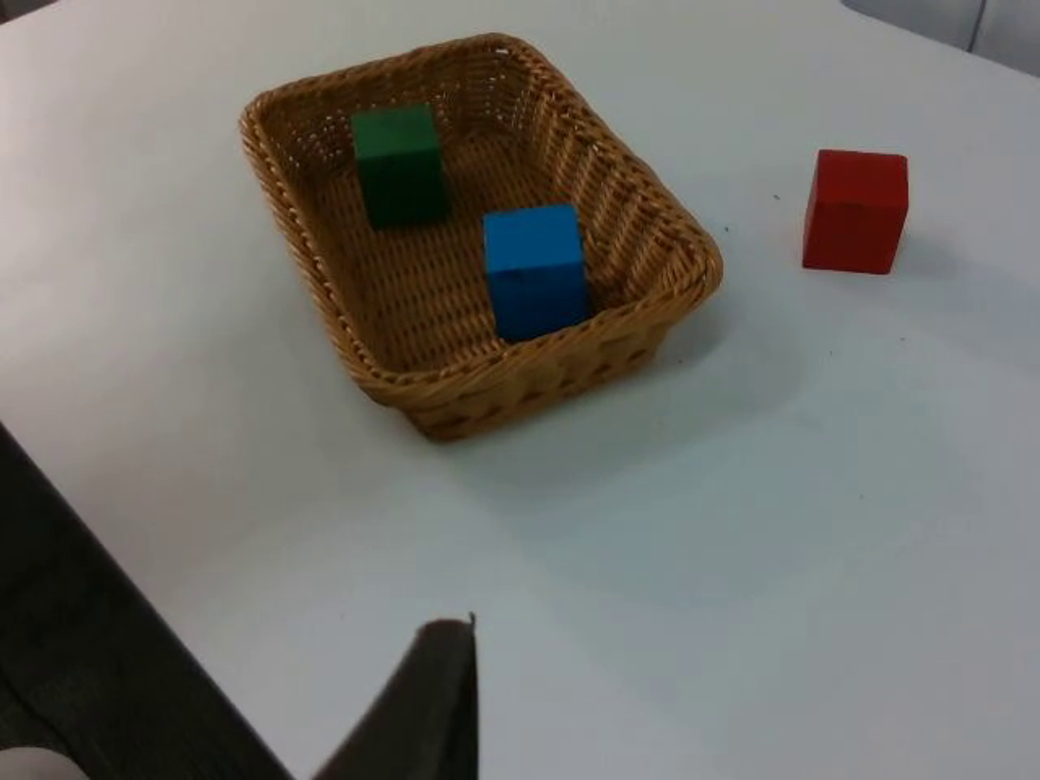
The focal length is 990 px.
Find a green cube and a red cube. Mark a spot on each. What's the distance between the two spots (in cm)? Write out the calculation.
Green cube: at (395, 138), depth ≈ 58.5 cm
Red cube: at (862, 187), depth ≈ 54.6 cm
Difference across the image ≈ 26.3 cm
Depth difference = 58.5 - 54.6 = 3.9 cm
Total distance = √(difference across the image² + depth difference²) = √(26.3² + 3.9²) = 26.6 cm
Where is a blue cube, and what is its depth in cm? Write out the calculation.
Pixel: (532, 244)
Opposite edges: (486, 279), (583, 266)
Span in pixels = √((583 - 486)² + (279 - 266)²) = 98 px
Real span ≈ 5.0 cm
Distance from the camera = focal length × real span / span in pixels = 990 × 5.0 / 98 = 50.5 cm
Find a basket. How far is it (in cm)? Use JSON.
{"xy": [402, 301], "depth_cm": 56.9}
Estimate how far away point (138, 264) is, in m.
0.616
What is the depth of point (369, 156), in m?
0.575
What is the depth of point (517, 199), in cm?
62.6
